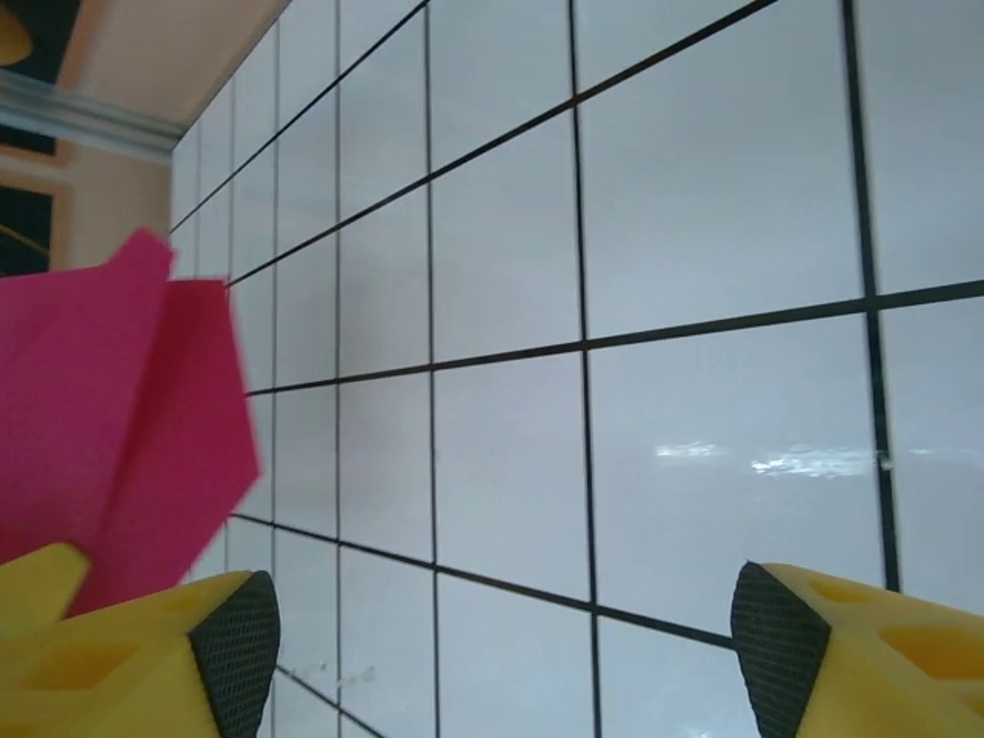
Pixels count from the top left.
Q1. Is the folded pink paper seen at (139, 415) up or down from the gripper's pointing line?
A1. For pointing at the folded pink paper seen at (139, 415), the required vertical shift in the gripper's frame is down.

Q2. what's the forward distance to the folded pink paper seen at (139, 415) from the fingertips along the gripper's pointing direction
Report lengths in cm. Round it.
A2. About 15 cm.

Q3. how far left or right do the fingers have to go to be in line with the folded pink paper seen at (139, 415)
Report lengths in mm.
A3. For the folded pink paper seen at (139, 415): 147 mm to the left.

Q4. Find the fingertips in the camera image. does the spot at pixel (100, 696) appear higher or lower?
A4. In the camera image, the spot at pixel (100, 696) appears lower than the fingertips.

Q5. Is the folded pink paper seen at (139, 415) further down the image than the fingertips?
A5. No.

